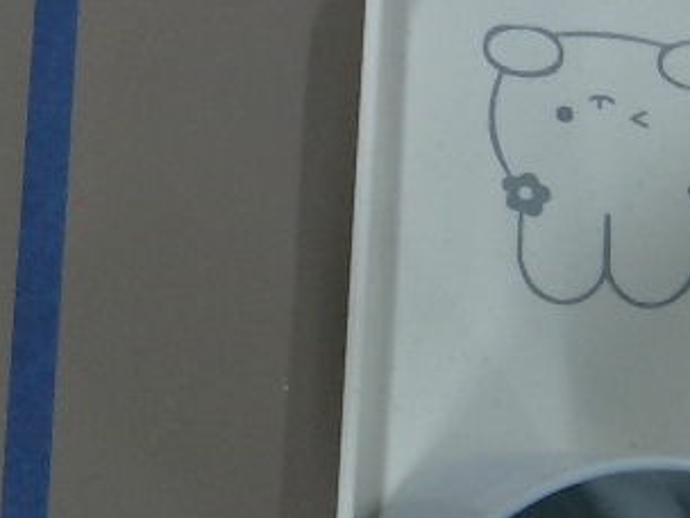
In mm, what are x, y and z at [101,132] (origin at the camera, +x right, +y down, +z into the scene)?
(-54, -28, 228)

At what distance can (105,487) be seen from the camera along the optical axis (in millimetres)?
225

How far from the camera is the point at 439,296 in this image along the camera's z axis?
0.236m

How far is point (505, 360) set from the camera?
0.237 metres

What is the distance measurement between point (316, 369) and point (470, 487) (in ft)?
0.132

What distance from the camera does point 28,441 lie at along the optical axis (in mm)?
223

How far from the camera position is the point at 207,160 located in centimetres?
23.2

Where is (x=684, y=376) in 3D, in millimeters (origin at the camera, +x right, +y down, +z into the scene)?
(74, 25, 244)

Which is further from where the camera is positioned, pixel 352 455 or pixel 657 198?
pixel 657 198

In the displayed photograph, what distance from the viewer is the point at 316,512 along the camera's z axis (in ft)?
0.758

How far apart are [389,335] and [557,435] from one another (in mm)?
42

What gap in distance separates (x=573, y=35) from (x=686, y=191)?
0.043 metres

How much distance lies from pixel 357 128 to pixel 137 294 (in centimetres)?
6.1

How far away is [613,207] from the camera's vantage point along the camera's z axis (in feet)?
0.798

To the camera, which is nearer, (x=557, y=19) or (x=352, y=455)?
(x=352, y=455)

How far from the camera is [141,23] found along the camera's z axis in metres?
0.231

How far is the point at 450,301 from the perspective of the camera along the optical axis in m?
0.236

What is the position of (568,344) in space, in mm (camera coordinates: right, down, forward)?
(48, 18, 240)
